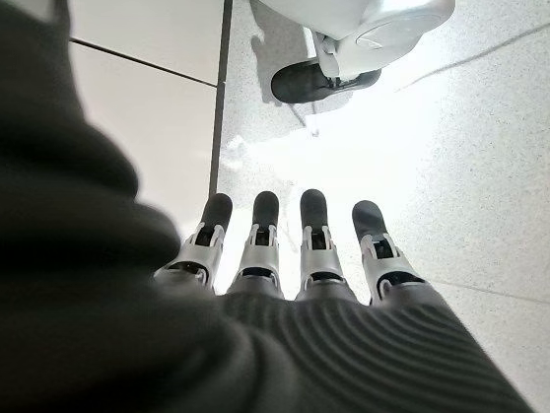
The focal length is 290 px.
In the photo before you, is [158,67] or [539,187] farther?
[539,187]

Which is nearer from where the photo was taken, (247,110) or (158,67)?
(158,67)

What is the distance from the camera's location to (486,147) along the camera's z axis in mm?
514

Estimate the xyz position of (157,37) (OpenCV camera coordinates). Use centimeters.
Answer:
(-12.3, -17.6, 30.3)

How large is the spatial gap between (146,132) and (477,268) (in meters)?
0.602

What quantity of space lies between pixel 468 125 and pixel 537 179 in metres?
0.148

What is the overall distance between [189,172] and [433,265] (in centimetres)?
47.9

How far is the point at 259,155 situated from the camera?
1.852 feet

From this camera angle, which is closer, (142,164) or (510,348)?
(142,164)

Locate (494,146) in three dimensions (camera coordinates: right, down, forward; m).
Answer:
(0.370, -0.102, 0.512)

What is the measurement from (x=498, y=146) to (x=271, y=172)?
15.33 inches

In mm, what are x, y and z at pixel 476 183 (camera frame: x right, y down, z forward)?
(352, -40, 530)

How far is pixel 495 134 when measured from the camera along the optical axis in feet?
1.667

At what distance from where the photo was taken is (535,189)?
0.515m

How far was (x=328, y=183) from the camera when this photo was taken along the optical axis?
0.564 metres

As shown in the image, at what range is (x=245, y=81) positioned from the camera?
0.536m

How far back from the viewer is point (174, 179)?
39.4cm

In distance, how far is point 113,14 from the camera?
0.239 metres

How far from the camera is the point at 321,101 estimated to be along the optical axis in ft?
1.742

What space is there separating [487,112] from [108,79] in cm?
55.8
